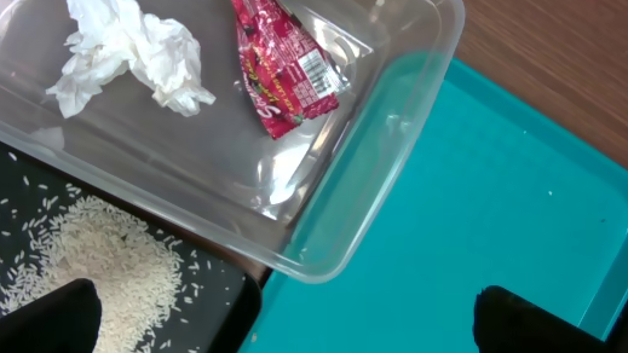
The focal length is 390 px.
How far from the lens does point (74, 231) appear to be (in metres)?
0.284

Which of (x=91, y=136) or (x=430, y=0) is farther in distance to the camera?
(x=91, y=136)

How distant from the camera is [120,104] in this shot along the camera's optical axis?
283 mm

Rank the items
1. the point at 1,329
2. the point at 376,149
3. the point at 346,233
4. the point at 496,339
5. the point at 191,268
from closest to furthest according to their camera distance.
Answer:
the point at 1,329 → the point at 496,339 → the point at 346,233 → the point at 376,149 → the point at 191,268

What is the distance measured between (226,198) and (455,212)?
19.8 centimetres

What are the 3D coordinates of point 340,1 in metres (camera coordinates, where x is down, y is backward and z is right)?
(-0.137, -0.305, 0.021)

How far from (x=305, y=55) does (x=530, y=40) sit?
21.5 centimetres

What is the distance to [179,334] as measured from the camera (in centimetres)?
30.8

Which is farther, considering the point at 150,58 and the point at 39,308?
the point at 150,58

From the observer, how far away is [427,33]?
9.55 inches

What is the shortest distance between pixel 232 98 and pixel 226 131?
0.085ft

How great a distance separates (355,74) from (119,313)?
264 mm

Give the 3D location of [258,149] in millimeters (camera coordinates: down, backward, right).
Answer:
(-22, -309, -44)

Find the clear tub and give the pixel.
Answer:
(409, 17)

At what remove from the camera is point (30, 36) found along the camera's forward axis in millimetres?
266

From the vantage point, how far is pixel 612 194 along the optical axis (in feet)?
1.257

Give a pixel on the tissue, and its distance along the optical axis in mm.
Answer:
(131, 47), 236 mm

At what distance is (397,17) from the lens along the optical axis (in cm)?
27.9

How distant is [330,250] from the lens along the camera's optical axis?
0.754 feet
